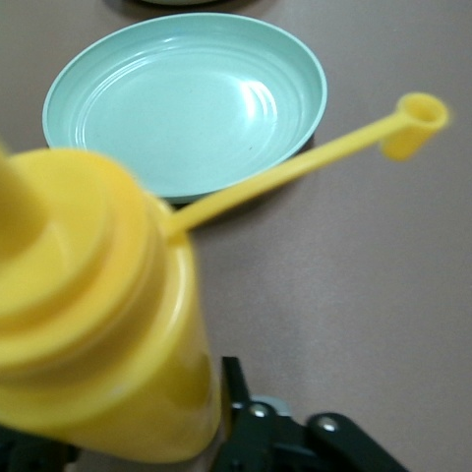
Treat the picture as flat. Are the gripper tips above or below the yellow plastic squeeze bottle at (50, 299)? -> below
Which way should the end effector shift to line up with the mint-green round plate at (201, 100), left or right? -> right
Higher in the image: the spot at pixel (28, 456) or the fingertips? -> the fingertips
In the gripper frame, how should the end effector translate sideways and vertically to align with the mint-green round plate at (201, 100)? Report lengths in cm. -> right 2.3, then up 14.9
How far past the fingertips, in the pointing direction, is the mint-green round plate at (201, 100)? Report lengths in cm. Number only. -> 14.4
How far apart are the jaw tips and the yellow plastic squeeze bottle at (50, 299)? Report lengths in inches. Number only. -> 4.9
